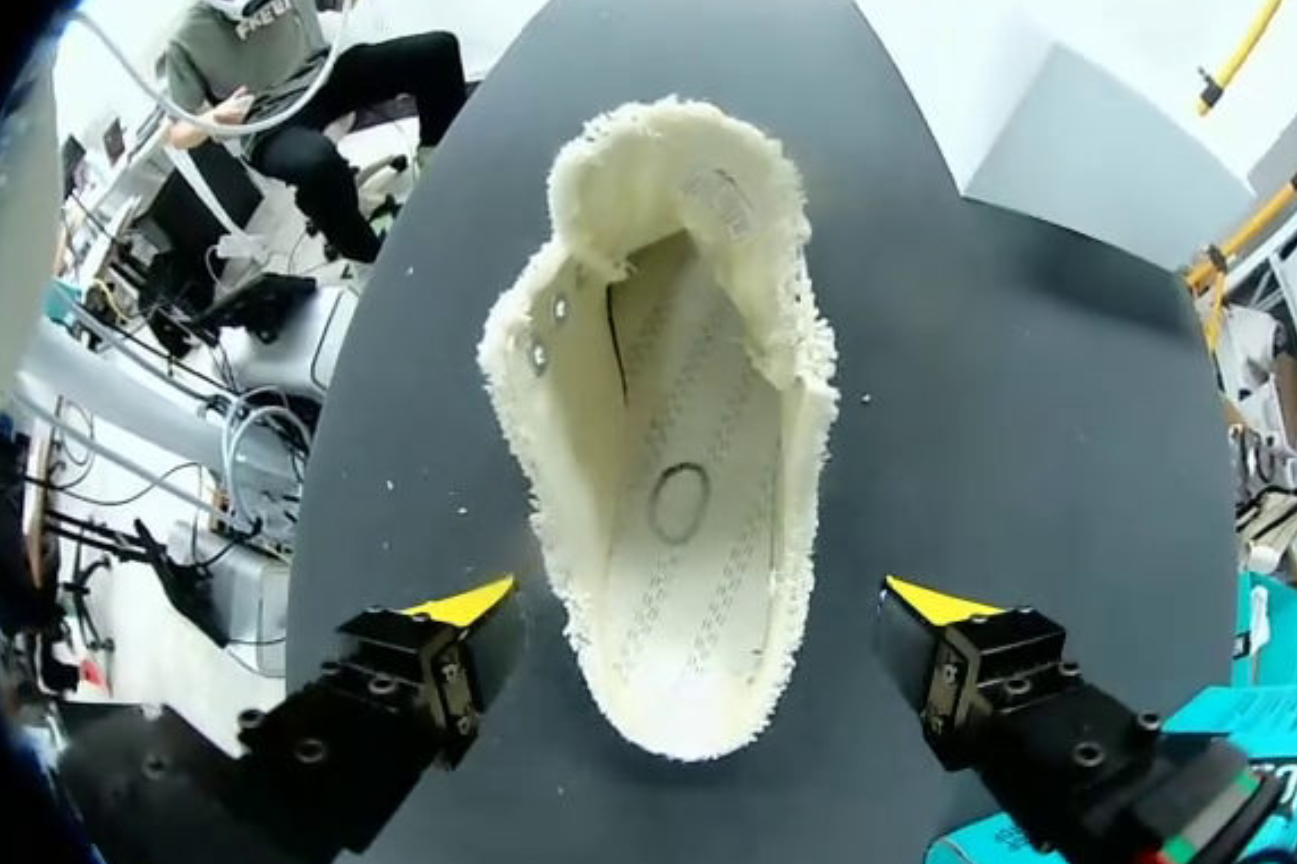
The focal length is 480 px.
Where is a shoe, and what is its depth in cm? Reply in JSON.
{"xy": [654, 357], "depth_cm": 20.4}
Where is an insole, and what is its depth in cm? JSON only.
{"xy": [690, 563], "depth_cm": 17.6}
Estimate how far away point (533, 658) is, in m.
0.170
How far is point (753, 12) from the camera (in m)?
0.344
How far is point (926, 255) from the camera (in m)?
0.247
